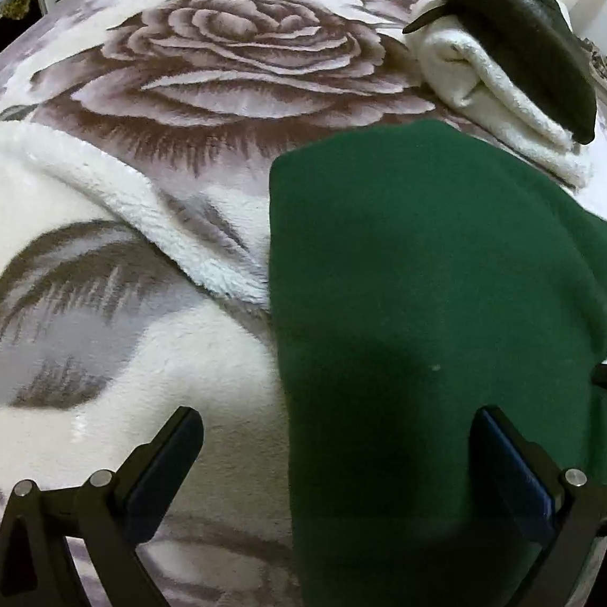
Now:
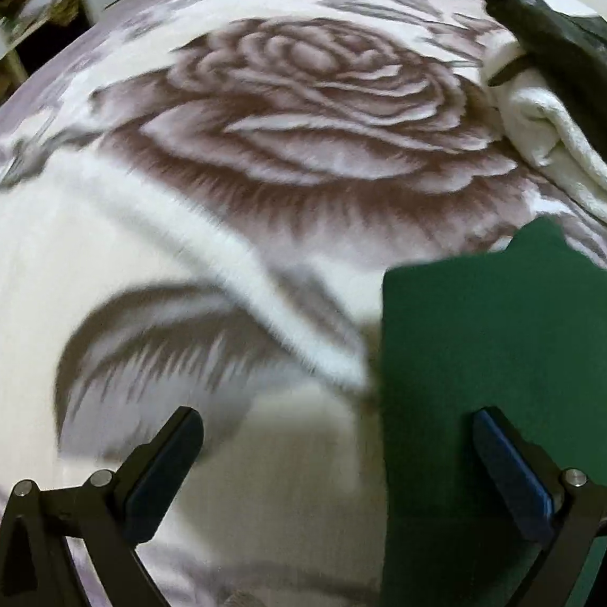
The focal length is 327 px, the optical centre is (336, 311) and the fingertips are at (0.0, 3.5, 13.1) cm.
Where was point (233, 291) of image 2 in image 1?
[131, 223]
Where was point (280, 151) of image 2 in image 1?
[189, 101]
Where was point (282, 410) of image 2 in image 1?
[173, 332]
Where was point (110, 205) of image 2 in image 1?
[32, 162]
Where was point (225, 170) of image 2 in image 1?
[137, 122]
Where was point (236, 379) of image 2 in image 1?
[130, 305]
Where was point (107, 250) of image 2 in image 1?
[27, 202]
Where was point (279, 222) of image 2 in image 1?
[181, 160]
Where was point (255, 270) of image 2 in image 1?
[153, 202]
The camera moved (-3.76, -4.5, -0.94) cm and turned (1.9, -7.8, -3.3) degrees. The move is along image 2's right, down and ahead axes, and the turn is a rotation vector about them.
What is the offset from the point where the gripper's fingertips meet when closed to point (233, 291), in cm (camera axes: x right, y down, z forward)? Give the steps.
Match in image 1: (131, 223)
Lens distortion: too large to triangulate
Depth by eye ≈ 20.5 cm
Right of the camera ≈ -6.7 cm
Down from the camera ≈ -1.3 cm
From the fingertips = (right, down, depth) - fingertips = (-6.7, -1.3, 20.5) - (0.0, 3.5, 13.1) = (-6.7, -4.8, 7.4) cm
Between the fingers? no
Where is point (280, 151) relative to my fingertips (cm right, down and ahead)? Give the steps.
Match in image 1: (189, 101)
Lens distortion: too large to triangulate
Depth by eye ≈ 24.2 cm
Right of the camera ≈ -4.6 cm
Down from the camera ≈ -13.1 cm
From the fingertips = (right, down, depth) - fingertips = (-4.6, -13.1, 24.2) - (0.0, 3.5, 13.1) = (-4.6, -16.6, 11.1) cm
Between the fingers? no
